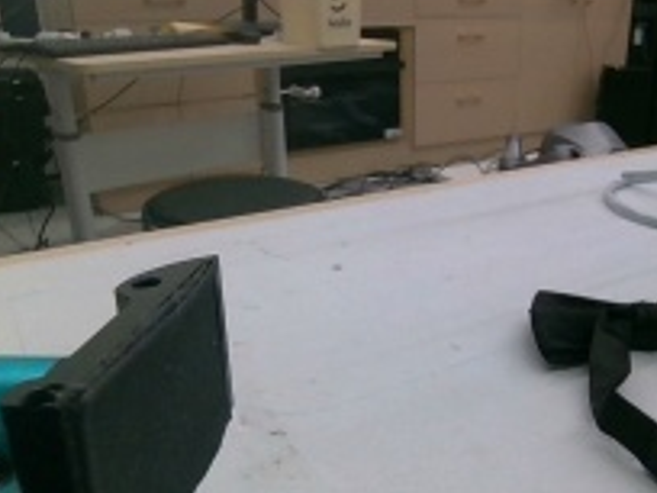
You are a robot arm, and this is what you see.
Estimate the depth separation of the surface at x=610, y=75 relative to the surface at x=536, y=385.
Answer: 284.6 centimetres.
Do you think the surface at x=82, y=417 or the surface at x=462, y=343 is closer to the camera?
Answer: Looks like the surface at x=82, y=417.
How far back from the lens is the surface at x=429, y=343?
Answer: That's 28.3 centimetres.
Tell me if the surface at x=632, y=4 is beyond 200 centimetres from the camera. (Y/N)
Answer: Y
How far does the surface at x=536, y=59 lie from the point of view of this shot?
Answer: The depth is 308.2 centimetres.
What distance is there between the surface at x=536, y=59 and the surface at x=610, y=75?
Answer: approx 36.4 centimetres
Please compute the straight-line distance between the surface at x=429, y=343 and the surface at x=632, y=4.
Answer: My estimate is 349.3 centimetres.
